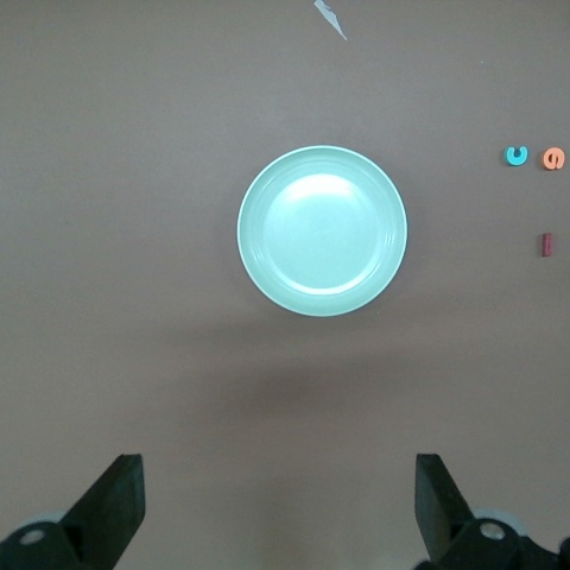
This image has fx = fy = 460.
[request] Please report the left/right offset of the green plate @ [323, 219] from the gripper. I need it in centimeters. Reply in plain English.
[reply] The left/right displacement of the green plate @ [323, 219] relative to the tool tip is 2.6 centimeters to the right.
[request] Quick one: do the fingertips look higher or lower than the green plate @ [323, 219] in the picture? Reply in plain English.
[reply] In the picture, the fingertips appear lower than the green plate @ [323, 219].
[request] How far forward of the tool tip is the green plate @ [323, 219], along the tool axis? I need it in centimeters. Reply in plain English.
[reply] Along where the gripper points, the separation between its tips and the green plate @ [323, 219] is 39.8 centimeters.
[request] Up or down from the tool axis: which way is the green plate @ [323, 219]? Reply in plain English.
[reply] For pointing at the green plate @ [323, 219], the required vertical shift in the gripper's own frame is up.
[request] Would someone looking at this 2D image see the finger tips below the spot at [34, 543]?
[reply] No.
